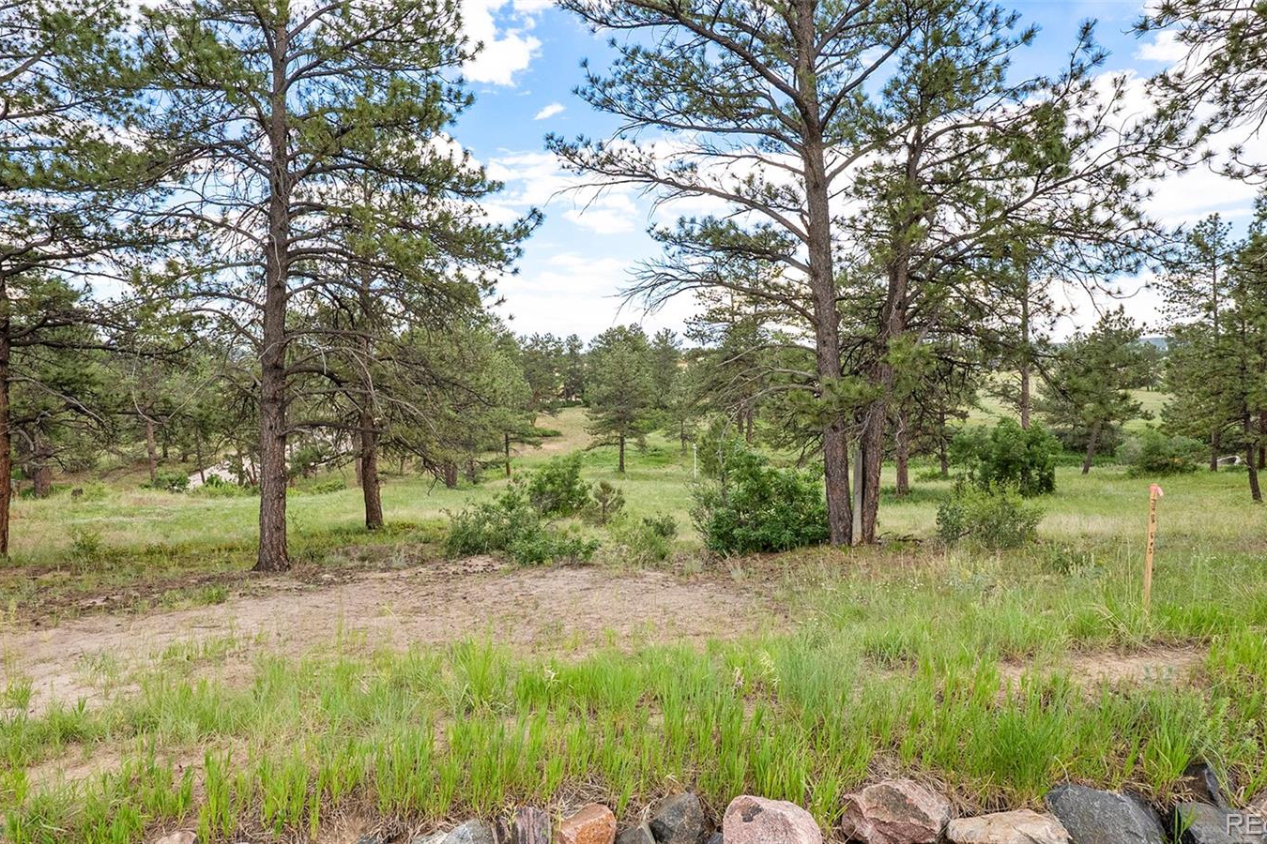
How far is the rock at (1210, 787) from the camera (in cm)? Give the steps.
Edge pixels: (1192, 762), (1224, 808)
Physical size ≈ 28.1 cm
Size in pixels = √((1224 - 1192)² + (808 - 762)²) = 56 px
Focal length ≈ 650 px
Distance = focal length × physical size / size in pixels = 650 × 28.1 / 56 = 326.2 cm
